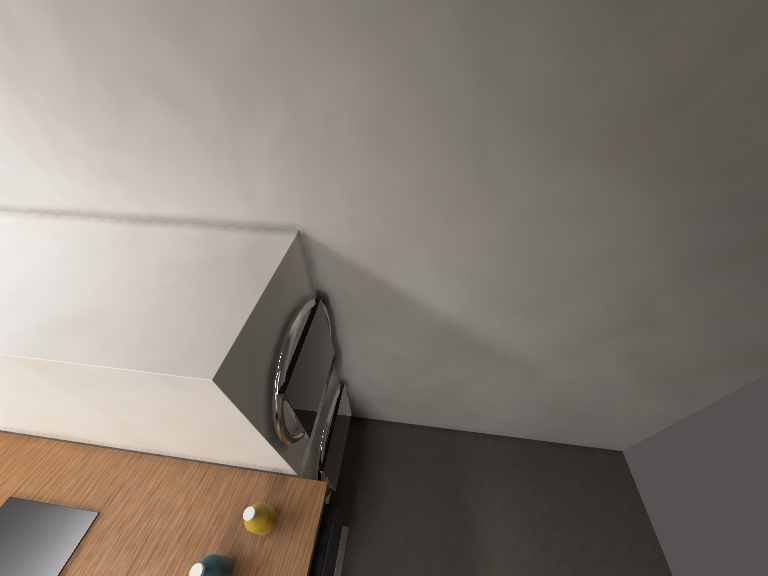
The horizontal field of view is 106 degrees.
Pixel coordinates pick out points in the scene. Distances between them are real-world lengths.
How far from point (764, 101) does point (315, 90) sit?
3.414 ft

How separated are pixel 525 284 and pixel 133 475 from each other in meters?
1.851

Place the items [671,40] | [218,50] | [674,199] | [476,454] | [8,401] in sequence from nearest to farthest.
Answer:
1. [671,40]
2. [218,50]
3. [674,199]
4. [8,401]
5. [476,454]

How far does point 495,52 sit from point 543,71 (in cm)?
12.0

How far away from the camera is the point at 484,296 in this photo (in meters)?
1.197

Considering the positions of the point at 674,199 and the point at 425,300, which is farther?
the point at 425,300

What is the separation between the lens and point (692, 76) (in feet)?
2.100

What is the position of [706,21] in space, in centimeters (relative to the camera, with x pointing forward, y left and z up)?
(58.0, -64.2, 53.1)

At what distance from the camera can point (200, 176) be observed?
3.190ft

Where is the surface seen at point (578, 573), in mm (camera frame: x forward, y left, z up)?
(1684, -1125, -1651)

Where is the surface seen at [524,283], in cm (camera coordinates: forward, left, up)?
(112.0, -54.1, 1.7)

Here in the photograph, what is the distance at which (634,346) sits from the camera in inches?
51.03

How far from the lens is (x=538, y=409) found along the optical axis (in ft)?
6.022

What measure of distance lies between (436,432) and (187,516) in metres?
1.607

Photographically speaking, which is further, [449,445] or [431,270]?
[449,445]

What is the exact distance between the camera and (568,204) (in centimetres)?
87.9

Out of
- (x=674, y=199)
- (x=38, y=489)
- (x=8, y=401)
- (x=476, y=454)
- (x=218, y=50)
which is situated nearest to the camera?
(x=218, y=50)

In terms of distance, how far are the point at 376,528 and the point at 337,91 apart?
229.7 centimetres

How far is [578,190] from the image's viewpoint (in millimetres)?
846

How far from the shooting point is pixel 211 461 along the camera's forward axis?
1.313m

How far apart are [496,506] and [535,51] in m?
2.362

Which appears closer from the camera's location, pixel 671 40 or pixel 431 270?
pixel 671 40

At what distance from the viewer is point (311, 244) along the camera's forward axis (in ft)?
3.671
